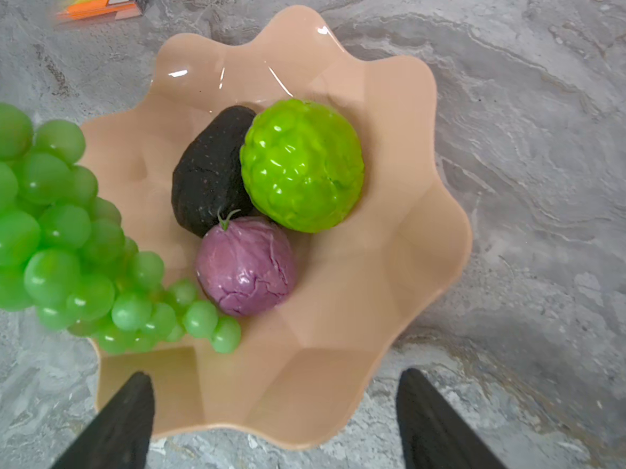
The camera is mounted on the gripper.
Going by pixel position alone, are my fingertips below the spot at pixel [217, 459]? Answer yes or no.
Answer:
No
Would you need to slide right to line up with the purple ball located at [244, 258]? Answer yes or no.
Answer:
No
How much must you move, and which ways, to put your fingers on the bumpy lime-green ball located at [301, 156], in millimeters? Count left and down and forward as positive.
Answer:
(-12, -17, 115)
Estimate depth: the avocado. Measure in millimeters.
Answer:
227
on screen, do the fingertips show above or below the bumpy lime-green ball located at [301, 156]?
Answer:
Below
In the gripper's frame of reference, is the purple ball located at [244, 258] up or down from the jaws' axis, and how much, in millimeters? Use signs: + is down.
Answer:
30
